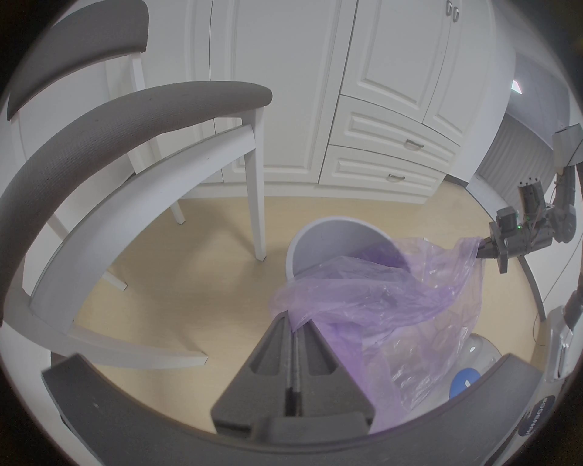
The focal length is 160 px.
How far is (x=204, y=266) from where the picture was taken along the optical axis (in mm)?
452

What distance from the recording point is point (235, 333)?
13.56 inches

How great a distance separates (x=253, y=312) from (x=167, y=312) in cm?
25.2

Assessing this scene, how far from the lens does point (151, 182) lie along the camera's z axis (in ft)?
0.310

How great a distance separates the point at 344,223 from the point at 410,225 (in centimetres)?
64.1

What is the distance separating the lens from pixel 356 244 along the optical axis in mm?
328

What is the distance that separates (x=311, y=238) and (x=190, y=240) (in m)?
0.450

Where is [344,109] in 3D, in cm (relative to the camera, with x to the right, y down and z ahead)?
(18.0, -41.9, 42.7)

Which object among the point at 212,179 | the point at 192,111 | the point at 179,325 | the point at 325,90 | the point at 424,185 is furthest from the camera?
the point at 424,185

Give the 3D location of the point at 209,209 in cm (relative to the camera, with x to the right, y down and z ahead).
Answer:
(-34.7, -10.1, 61.6)

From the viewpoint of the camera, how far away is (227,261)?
47.4 cm

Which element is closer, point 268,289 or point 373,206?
point 268,289

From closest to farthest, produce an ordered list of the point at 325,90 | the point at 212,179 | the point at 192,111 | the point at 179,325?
1. the point at 192,111
2. the point at 179,325
3. the point at 325,90
4. the point at 212,179

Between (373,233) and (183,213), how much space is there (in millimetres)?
690

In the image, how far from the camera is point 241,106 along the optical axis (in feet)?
0.436

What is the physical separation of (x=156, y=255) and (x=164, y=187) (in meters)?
0.510

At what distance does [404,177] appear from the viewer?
661mm

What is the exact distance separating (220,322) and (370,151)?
31.06 inches

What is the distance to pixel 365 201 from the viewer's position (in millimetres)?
770

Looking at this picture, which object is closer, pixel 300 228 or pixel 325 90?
pixel 325 90

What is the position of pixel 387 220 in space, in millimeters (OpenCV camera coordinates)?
(474, -67, 696)

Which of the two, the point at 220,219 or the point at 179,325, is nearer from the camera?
the point at 179,325

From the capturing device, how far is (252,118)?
192mm
